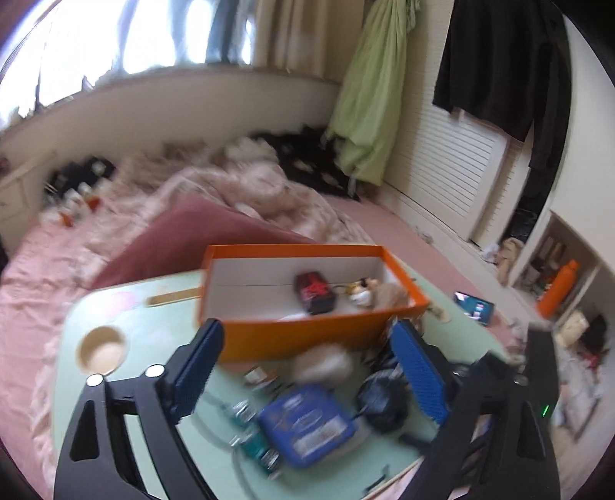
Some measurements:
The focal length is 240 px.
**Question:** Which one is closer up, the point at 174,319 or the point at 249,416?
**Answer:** The point at 249,416

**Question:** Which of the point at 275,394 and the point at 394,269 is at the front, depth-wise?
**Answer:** The point at 275,394

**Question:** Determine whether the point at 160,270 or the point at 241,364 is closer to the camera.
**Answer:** The point at 241,364

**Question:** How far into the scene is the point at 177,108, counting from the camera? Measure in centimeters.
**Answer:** Around 92.0 cm

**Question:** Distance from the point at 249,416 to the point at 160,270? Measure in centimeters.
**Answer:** Around 25.1 cm

